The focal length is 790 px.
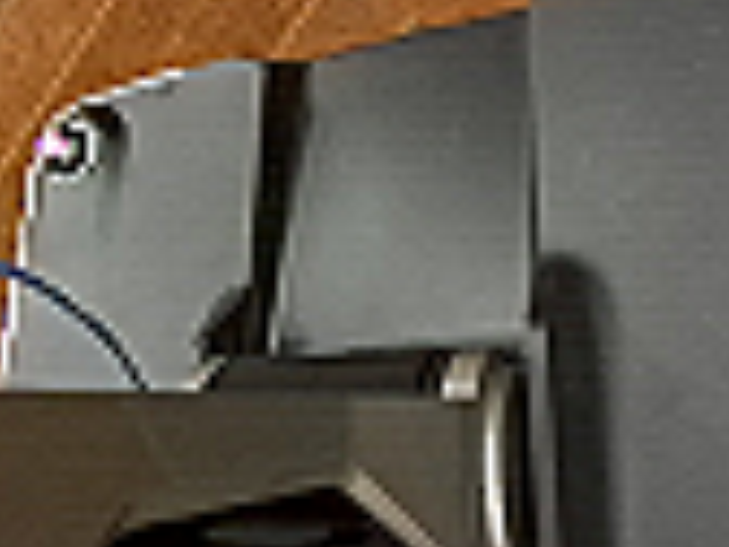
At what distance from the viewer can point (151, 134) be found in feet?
1.942

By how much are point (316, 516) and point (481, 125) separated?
0.966 feet

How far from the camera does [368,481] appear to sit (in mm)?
283

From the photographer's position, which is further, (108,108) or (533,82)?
(108,108)

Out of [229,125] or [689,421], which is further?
[229,125]

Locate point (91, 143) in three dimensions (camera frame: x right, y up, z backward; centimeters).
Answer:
(-21.2, 10.1, -60.0)

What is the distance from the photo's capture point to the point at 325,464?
262 millimetres

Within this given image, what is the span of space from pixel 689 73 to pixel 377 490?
11.55 inches

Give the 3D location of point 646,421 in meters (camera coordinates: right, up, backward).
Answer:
(0.139, -0.073, -0.394)

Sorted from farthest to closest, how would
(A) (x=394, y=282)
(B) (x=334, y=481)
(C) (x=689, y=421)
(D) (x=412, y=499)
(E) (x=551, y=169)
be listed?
(A) (x=394, y=282)
(E) (x=551, y=169)
(C) (x=689, y=421)
(D) (x=412, y=499)
(B) (x=334, y=481)

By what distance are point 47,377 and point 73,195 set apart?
0.143 metres

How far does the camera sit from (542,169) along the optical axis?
0.451 meters

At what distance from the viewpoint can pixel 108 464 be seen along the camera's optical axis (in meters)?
0.165

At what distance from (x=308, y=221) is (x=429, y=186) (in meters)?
0.090

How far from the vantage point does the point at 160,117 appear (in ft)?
1.949

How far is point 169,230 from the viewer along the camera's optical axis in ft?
1.832

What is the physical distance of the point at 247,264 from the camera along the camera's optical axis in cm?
52.0

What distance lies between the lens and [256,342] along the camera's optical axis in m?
0.511

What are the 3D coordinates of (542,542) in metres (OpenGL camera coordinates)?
(0.083, -0.126, -0.371)

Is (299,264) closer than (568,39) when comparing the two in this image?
No

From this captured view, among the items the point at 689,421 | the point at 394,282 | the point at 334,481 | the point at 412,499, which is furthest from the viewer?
the point at 394,282

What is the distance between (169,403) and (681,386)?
0.939 ft

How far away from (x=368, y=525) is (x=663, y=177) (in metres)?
0.246
